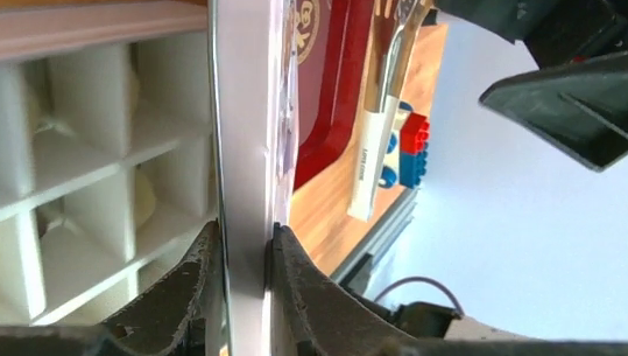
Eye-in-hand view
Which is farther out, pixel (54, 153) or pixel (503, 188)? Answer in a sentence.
The more distant is pixel (503, 188).
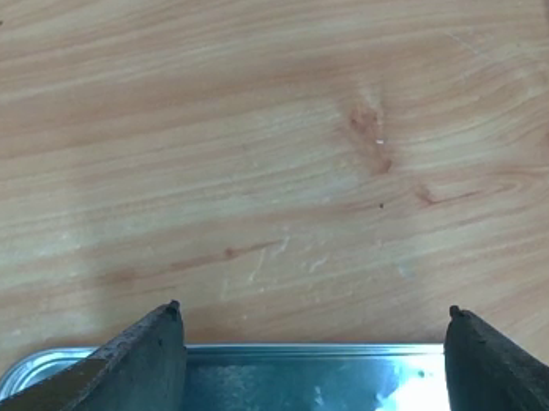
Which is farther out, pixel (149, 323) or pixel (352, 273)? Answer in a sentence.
The more distant is pixel (352, 273).
